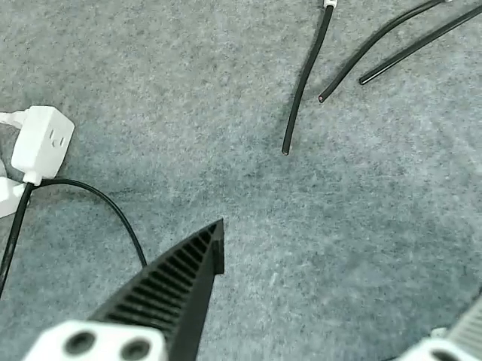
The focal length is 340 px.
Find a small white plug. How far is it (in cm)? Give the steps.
Location: (46, 131)
Opposite edges: (31, 182), (53, 107)
Size in pixels = sqrt((53 - 31)^2 + (182 - 107)^2) = 78 px
True size: about 5.6 cm
Distance = focal length * true size / size in pixels = 340 * 5.6 / 78 = 24.4 cm
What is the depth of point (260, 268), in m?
0.22
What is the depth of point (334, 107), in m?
0.24
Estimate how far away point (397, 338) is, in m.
0.20
